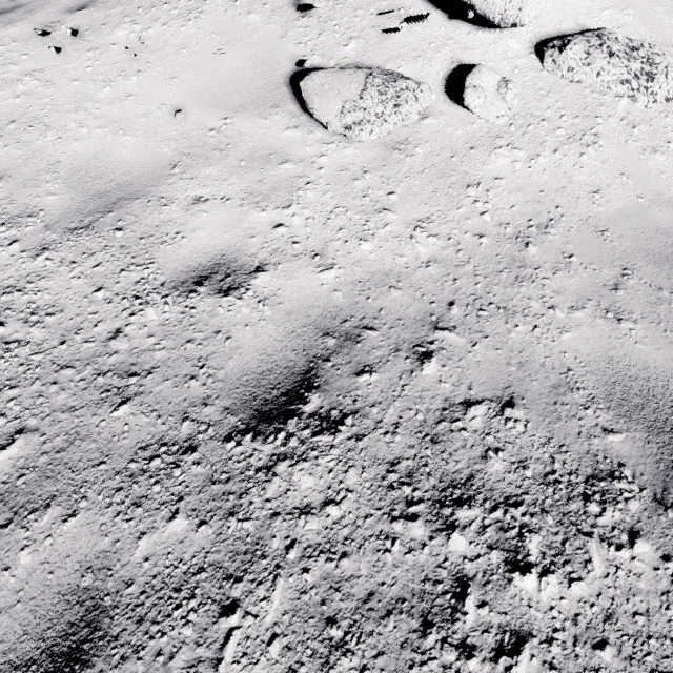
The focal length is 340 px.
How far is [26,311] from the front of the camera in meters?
2.22

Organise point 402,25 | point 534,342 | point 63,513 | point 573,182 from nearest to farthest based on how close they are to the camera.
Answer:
point 63,513
point 534,342
point 573,182
point 402,25

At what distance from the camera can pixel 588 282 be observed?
232cm

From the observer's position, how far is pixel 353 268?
2418 millimetres

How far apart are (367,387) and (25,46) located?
16.6ft

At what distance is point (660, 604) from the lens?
1.38 meters

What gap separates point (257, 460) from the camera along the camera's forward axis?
1718mm

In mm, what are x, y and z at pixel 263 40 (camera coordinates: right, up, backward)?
(-744, 3012, -3424)

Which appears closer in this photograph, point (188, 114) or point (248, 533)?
point (248, 533)

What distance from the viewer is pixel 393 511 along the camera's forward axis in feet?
5.15

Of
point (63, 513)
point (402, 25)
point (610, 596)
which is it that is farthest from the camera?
point (402, 25)

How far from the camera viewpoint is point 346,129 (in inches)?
113

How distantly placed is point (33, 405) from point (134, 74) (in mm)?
3369

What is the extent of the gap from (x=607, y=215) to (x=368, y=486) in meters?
2.84

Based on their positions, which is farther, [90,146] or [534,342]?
[90,146]

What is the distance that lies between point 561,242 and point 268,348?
2.29 meters

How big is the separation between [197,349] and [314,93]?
2.42 m

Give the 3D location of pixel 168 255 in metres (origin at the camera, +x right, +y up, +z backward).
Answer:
(-1.21, 0.59, -2.44)

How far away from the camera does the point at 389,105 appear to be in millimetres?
2834

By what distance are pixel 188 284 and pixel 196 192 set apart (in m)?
0.88

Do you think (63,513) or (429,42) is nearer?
(63,513)

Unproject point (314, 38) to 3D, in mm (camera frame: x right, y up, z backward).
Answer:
(-217, 3004, -3391)

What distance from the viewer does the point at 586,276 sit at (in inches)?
92.4
